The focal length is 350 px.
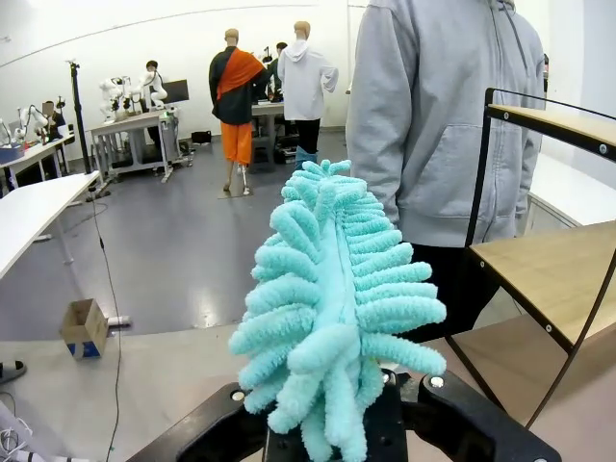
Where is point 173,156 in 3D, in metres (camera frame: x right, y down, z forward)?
(-1.780, -1.058, 4.276)

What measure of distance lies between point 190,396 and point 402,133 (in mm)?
580

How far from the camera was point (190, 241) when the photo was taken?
262.5cm

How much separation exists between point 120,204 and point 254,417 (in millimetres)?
3884

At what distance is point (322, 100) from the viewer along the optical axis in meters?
2.855

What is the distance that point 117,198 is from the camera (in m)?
3.523

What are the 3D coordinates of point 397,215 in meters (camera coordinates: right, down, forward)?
(0.189, -0.046, 0.724)

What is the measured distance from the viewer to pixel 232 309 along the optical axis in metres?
1.889

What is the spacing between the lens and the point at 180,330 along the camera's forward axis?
1.737 metres

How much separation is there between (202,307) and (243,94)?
1.967 meters

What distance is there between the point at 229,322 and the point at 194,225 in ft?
4.290

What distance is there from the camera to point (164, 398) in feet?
4.399

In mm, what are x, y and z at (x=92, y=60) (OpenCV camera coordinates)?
(-3422, -2797, 4260)

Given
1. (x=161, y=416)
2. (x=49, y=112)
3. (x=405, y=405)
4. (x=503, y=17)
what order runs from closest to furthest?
(x=405, y=405), (x=503, y=17), (x=161, y=416), (x=49, y=112)

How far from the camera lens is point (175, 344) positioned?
5.394 ft

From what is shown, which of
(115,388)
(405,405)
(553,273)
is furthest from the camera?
(115,388)

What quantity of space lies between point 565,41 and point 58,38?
6.326m

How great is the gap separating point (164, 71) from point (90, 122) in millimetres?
1492

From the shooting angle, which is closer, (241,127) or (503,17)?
(503,17)

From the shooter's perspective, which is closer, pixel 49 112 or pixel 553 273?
pixel 553 273

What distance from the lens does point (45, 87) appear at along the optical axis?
416.2cm

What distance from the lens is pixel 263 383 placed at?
0.278 ft

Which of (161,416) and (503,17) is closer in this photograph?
(503,17)
